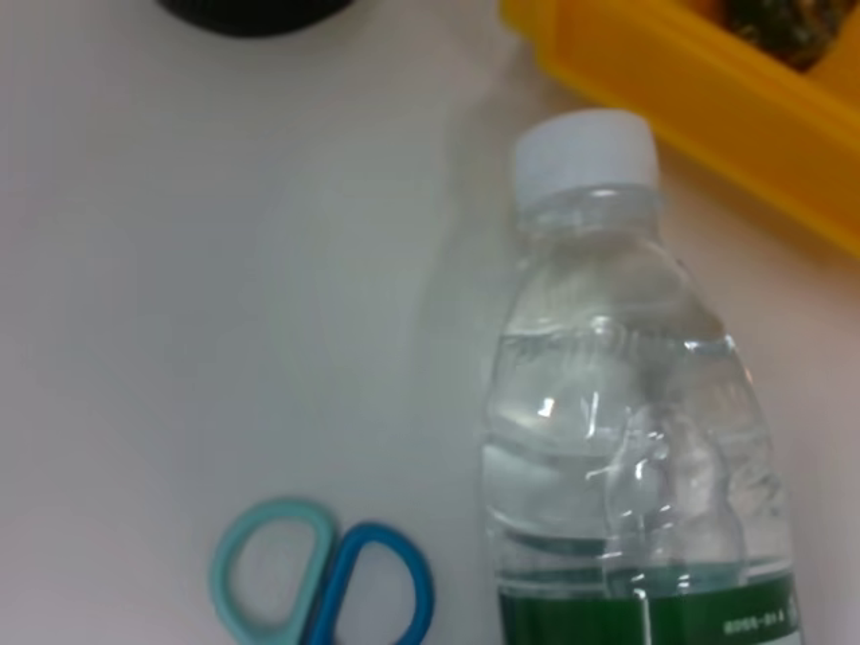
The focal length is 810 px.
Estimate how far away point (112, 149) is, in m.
0.222
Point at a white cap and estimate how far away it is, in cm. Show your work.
Position in the image: (583, 148)
Endpoints: (575, 113), (588, 186)
Apparent size = √((588 - 575)² + (186 - 113)²) = 74 px
Real size ≈ 1.6 cm
Depth = focal length × real size / apparent size = 810 × 1.6 / 74 = 17.5 cm
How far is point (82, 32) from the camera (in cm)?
22.9
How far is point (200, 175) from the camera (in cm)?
21.9
